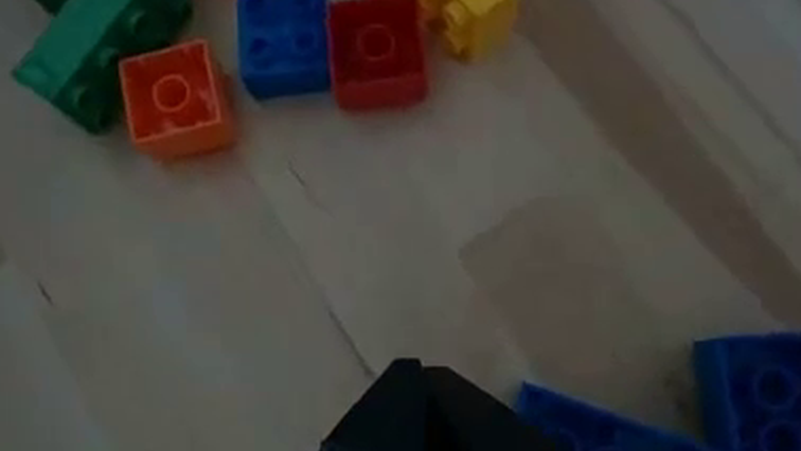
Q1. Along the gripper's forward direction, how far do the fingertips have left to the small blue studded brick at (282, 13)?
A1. 15.9 centimeters

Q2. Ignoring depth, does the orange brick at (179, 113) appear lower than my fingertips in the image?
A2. no

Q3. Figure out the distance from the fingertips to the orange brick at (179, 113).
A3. 16.2 centimeters

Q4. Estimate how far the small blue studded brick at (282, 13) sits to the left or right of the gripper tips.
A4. left by 3.9 centimeters

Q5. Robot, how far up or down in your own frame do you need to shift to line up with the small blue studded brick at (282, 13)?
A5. up by 5.5 centimeters

